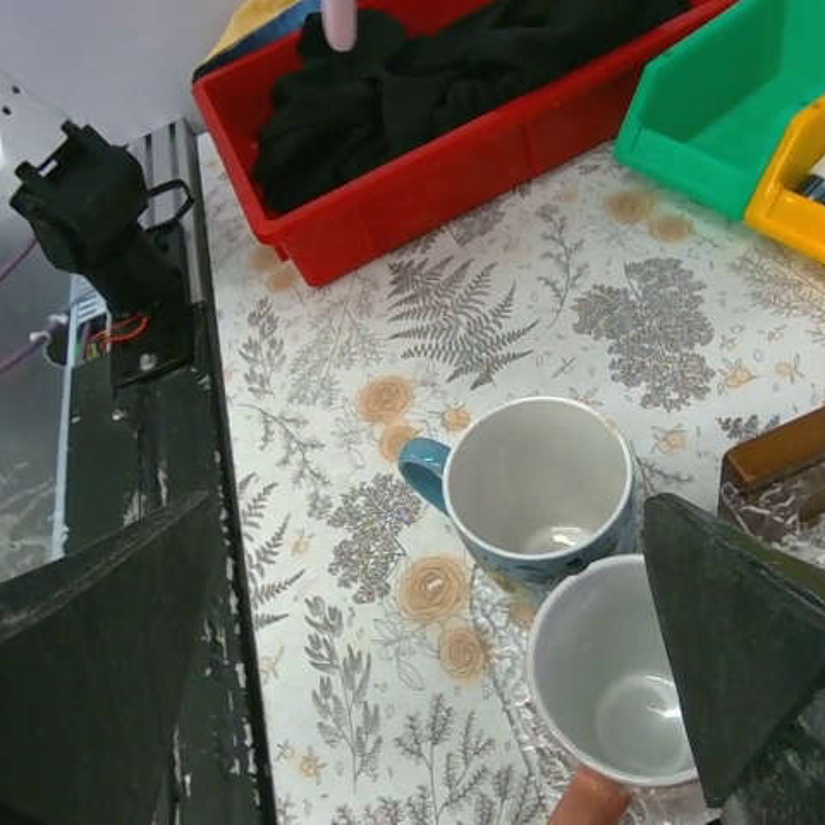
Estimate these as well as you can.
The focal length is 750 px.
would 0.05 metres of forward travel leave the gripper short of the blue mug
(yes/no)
Yes

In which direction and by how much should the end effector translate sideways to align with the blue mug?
My estimate is 0.049 metres to the right.

